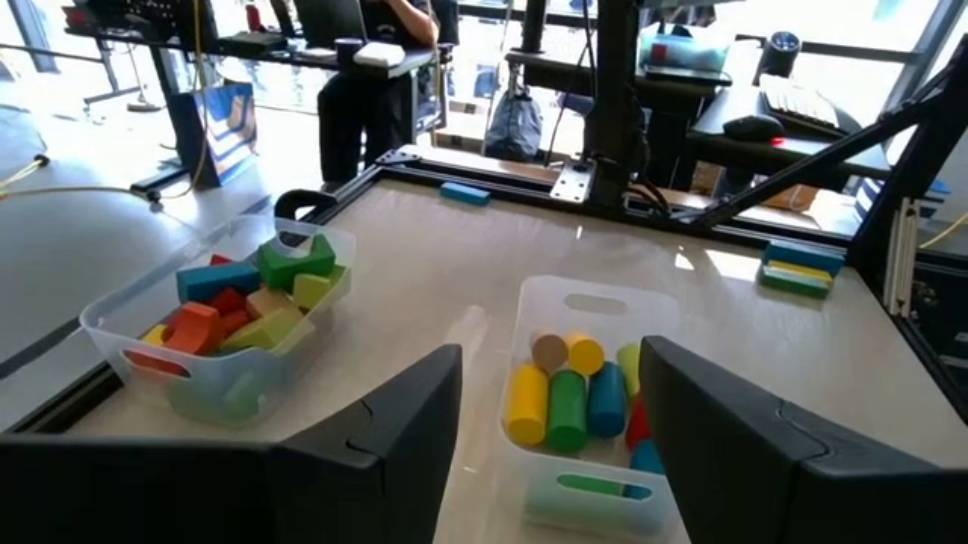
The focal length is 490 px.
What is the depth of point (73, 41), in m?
3.422
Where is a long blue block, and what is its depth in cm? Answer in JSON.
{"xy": [788, 251], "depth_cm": 63.8}
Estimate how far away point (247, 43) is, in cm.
202.3
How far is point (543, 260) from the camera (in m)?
0.627
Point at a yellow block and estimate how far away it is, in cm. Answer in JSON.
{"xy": [525, 402], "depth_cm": 37.7}
